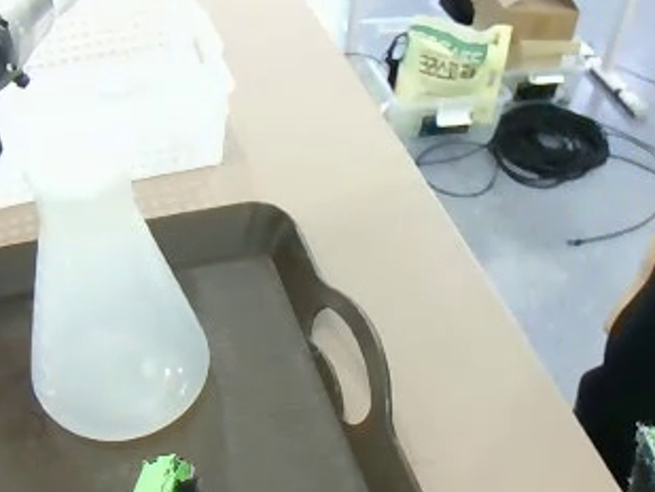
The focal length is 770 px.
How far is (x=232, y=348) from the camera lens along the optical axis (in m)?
0.467

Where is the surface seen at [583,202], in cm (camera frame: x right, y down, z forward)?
(67.8, -12.0, 196.7)

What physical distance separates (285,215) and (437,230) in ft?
0.393

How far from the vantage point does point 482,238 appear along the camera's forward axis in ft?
6.023

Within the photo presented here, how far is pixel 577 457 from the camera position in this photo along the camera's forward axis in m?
0.423

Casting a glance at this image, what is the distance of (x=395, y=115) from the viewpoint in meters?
1.968

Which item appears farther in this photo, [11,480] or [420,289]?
[420,289]

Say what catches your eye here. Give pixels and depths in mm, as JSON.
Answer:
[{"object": "dark tray", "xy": [299, 482], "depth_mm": 401}]

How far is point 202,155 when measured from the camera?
59.5 cm

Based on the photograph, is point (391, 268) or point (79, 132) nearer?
point (79, 132)

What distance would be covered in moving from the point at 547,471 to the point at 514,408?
0.048m

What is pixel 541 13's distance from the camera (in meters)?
2.074

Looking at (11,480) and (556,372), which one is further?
(556,372)

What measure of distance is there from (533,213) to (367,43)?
682 millimetres

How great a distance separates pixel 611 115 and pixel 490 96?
569mm

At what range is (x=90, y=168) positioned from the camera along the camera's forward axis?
0.321 meters

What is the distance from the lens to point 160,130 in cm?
55.9

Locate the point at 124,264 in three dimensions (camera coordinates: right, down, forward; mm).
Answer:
(-98, 8, 362)
